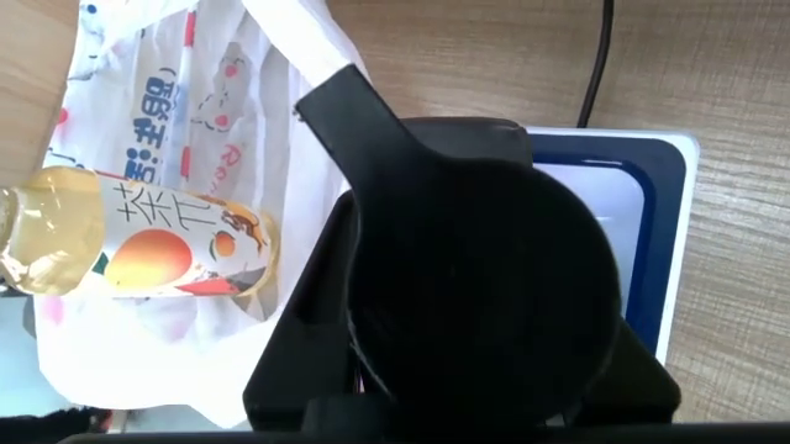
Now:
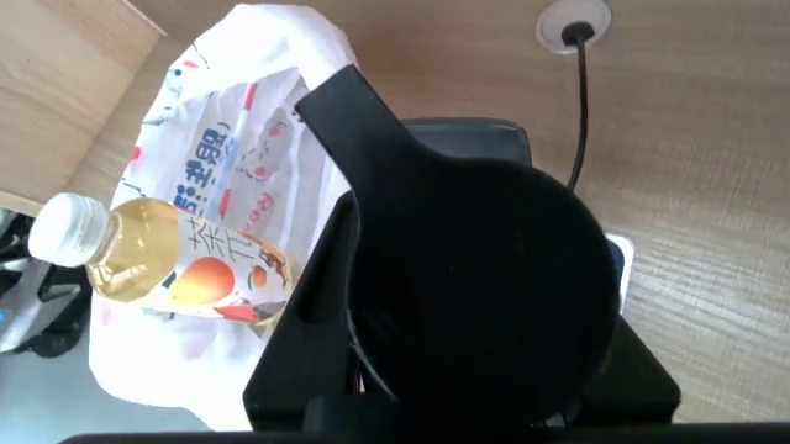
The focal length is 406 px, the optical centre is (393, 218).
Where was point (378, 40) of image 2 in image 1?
out of view
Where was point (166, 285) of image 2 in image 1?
[98, 271]
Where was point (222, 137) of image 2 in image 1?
[169, 85]
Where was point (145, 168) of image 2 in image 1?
[78, 133]
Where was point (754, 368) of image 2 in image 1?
out of view
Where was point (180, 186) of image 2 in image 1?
[131, 150]
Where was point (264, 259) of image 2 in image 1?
[230, 223]
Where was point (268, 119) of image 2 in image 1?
[222, 57]
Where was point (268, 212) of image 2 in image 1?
[236, 167]
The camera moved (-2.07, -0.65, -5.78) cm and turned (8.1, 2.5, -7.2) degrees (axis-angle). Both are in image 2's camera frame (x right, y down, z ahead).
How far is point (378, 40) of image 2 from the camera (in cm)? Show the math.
In image 1: out of view, so can't triangulate
Estimated depth ~ 43.9 cm
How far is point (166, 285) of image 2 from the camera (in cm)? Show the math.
In image 1: (98, 271)
Lens distortion: small
Without the rotation = (98, 271) rotated by (-8.1, -2.5, 7.2) degrees = (54, 292)
Disparity in x = 54 - 166 = -112 px
Pixels from centre = 54 - 393 = -339 px
Depth = (focal length * move right - pixels from centre * move ahead) / disparity = (406 * (-2.07) - (-339) * (-5.78)) / (-112) = (-840.42 - 1959.42) / (-112) = -2799.84 / (-112) = 25.0 cm
